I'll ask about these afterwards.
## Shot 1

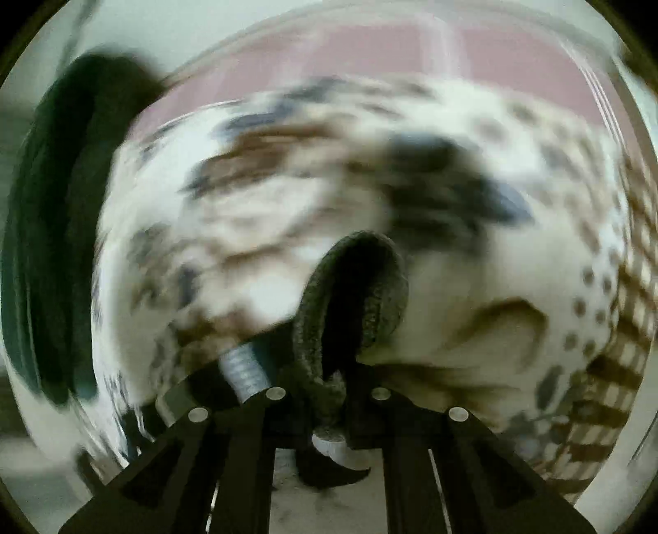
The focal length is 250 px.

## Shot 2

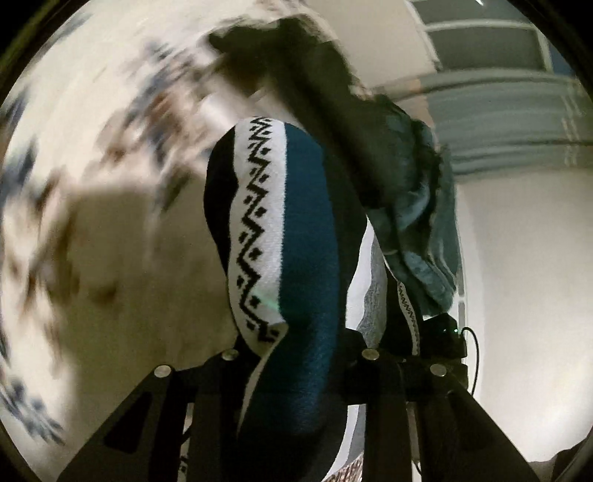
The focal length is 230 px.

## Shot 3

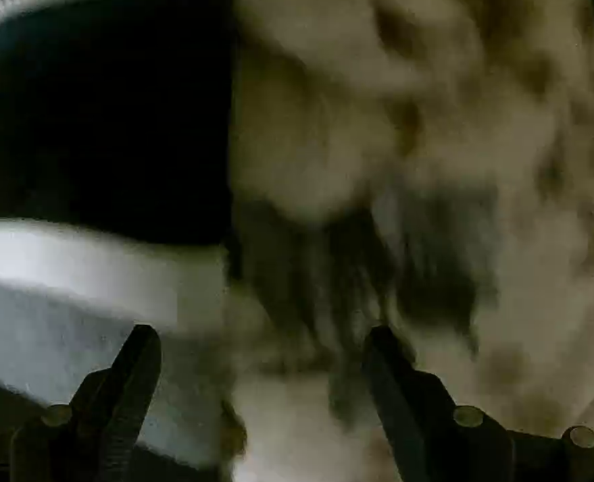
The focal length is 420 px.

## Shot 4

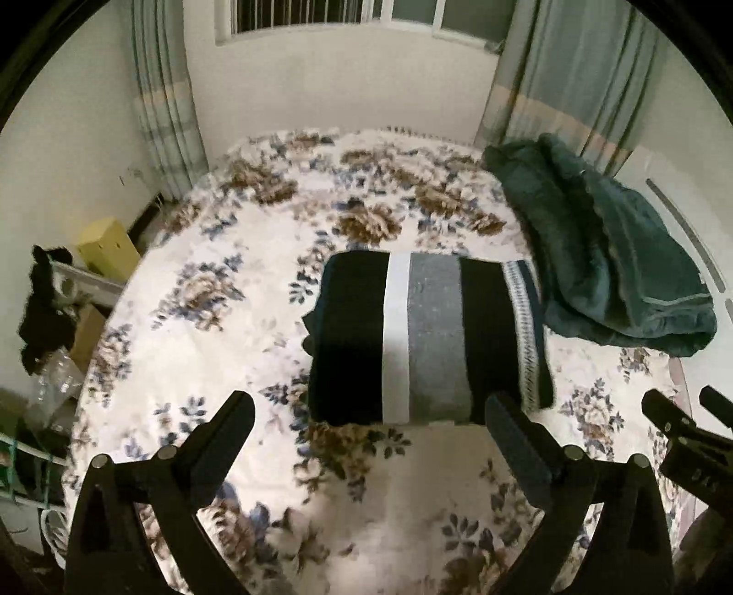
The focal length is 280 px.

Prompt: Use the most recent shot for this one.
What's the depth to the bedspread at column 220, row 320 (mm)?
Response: 483

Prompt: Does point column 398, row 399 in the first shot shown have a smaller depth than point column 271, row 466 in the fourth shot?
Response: Yes.

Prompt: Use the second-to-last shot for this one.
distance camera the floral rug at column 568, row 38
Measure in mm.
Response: 104

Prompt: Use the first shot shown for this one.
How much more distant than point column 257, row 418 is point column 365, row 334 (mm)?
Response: 28

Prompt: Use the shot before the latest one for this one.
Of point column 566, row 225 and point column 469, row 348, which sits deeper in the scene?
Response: point column 469, row 348

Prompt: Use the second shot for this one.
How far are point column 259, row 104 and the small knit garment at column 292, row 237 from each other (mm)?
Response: 217

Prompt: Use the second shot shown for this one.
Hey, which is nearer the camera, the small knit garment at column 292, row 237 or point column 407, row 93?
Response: small knit garment at column 292, row 237

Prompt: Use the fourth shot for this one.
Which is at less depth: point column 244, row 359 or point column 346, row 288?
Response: point column 346, row 288

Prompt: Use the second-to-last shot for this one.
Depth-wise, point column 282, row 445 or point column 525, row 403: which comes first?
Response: point column 525, row 403

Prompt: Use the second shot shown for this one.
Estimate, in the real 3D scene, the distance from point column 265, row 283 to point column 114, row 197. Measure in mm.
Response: 172

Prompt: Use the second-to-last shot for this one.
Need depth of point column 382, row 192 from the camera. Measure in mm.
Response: 135

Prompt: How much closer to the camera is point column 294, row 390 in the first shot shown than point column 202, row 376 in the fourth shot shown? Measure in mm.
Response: 341

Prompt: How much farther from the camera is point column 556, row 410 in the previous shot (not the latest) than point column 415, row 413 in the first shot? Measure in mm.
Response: 75

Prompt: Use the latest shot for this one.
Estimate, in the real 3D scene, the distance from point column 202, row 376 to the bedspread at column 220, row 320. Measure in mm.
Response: 114

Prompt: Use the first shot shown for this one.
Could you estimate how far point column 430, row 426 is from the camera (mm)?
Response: 61

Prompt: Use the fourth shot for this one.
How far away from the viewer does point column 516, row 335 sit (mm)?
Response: 313

